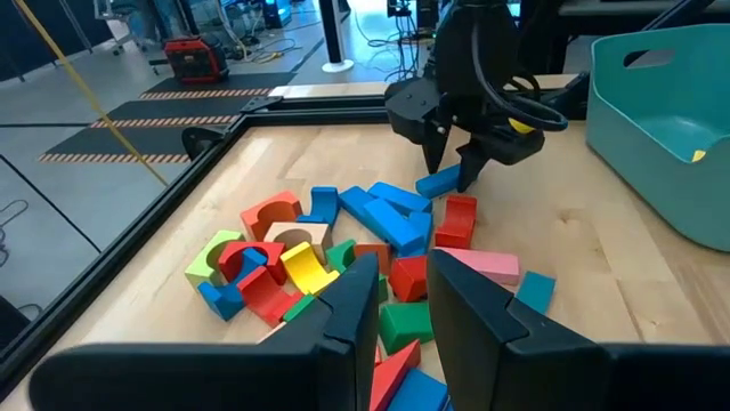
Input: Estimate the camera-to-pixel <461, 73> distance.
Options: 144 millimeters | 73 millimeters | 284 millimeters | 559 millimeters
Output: 284 millimeters
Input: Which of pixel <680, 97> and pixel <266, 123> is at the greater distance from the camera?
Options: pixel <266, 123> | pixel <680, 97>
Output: pixel <266, 123>
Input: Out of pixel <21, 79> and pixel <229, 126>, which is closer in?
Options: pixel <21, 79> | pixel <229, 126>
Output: pixel <229, 126>
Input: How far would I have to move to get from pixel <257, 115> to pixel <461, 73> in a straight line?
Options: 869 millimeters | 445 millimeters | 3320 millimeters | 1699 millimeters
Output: 445 millimeters
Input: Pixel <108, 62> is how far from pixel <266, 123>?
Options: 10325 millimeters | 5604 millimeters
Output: 5604 millimeters
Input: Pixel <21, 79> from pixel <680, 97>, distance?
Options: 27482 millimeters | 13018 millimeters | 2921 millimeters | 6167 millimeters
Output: 6167 millimeters
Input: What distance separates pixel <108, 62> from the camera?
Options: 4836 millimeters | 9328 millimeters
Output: 4836 millimeters
